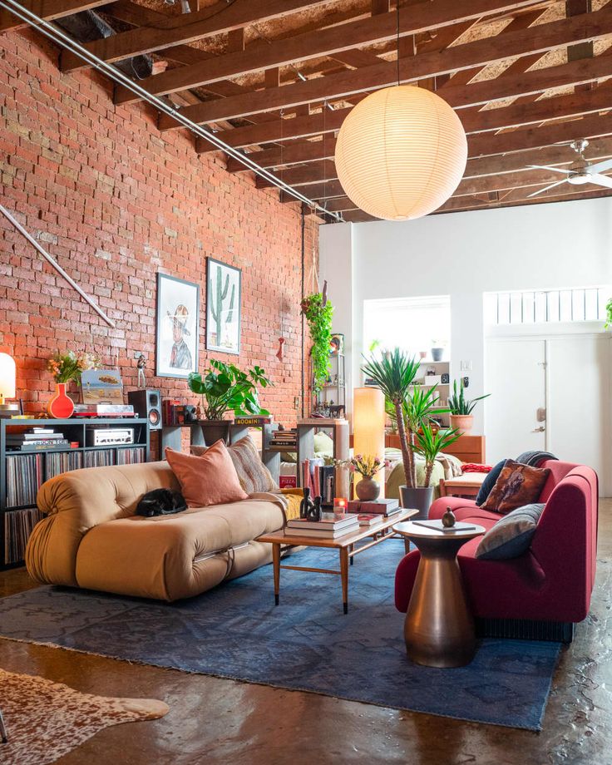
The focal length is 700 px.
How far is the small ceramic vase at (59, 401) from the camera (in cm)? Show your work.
Opposite edges: (60, 383), (60, 419)
True size ~ 27.5 cm
Size in pixels = 419 - 383 = 36 px
Depth = focal length * true size / size in pixels = 700 * 27.5 / 36 = 534.7 cm
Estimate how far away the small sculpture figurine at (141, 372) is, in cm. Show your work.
Opposite edges: (140, 352), (142, 388)
True size ~ 34.6 cm
Size in pixels = sqrt((142 - 140)**2 + (388 - 352)**2) = 36 px
Depth = focal length * true size / size in pixels = 700 * 34.6 / 36 = 672.8 cm
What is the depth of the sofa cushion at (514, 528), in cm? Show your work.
Opposite edges: (486, 560), (544, 503)
True size ~ 36.4 cm
Size in pixels = sqrt((544 - 486)**2 + (560 - 503)**2) = 81 px
Depth = focal length * true size / size in pixels = 700 * 36.4 / 81 = 314.6 cm
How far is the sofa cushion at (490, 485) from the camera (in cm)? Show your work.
Opposite edges: (503, 459), (478, 506)
True size ~ 40.1 cm
Size in pixels = sqrt((503 - 478)**2 + (506 - 459)**2) = 53 px
Depth = focal length * true size / size in pixels = 700 * 40.1 / 53 = 529.6 cm
